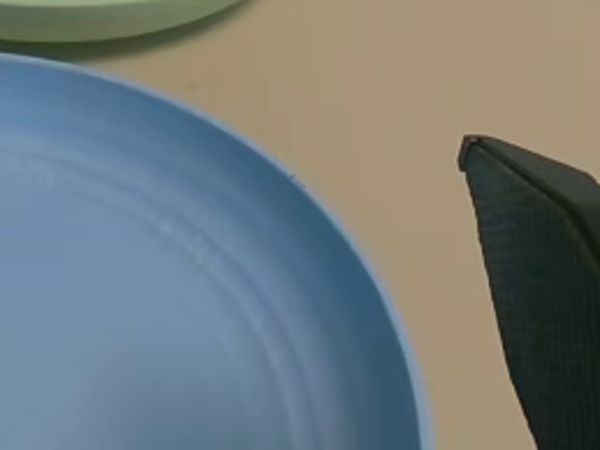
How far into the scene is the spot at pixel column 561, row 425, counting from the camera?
approx. 10.7 cm

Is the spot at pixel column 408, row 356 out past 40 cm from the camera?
no

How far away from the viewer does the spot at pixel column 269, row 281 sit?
approx. 22.7 cm

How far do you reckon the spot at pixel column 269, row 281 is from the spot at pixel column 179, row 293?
approx. 2.2 cm

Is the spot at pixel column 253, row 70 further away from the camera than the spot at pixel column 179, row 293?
yes

